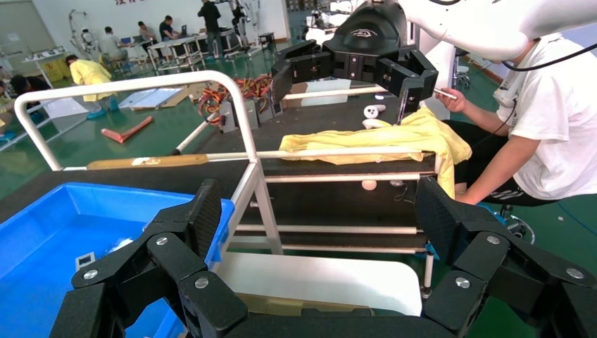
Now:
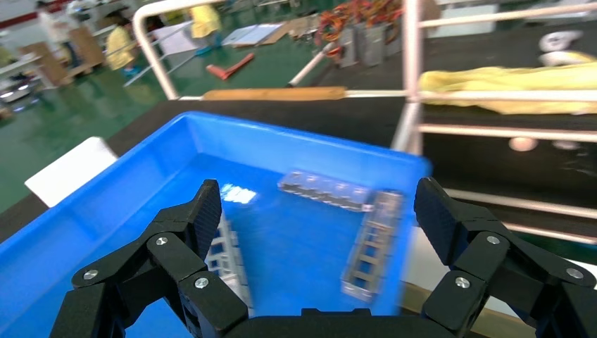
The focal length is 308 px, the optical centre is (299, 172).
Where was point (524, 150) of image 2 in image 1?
[372, 189]
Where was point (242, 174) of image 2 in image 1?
[118, 227]
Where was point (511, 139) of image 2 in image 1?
[362, 182]
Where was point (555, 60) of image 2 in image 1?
[369, 125]
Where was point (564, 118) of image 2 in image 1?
[376, 165]
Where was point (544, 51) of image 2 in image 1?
[365, 118]
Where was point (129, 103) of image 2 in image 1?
[2, 172]
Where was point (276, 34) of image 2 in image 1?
[176, 97]
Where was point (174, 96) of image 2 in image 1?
[57, 168]
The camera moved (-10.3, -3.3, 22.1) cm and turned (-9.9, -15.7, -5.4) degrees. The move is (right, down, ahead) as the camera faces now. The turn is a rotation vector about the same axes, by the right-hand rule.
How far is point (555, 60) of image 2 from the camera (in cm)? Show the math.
Same point in image 1: (369, 125)
Lens distortion: small
With the camera's turn undone = (369, 125) rotated by (9.9, 15.7, 5.4) degrees = (480, 72)
Shift in x = 480 - 555 = -75 px
Pixels from centre = 480 - 299 = 181 px
Depth = (focal length * move right - pixels from centre * move ahead) / shift = (308 * (-10.3) - 181 * 22.1) / (-75) = (-3172.4 - 4000.1) / (-75) = -7172.5 / (-75) = 95.6 cm
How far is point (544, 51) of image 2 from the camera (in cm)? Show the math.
Same point in image 1: (365, 118)
Lens distortion: small
With the camera's turn undone = (365, 118) rotated by (9.9, 15.7, 5.4) degrees = (476, 63)
Shift in x = 476 - 544 = -68 px
Pixels from centre = 476 - 299 = 177 px
Depth = (focal length * move right - pixels from centre * move ahead) / shift = (308 * (-10.3) - 177 * 22.1) / (-68) = (-3172.4 - 3911.7) / (-68) = -7084.1 / (-68) = 104.2 cm
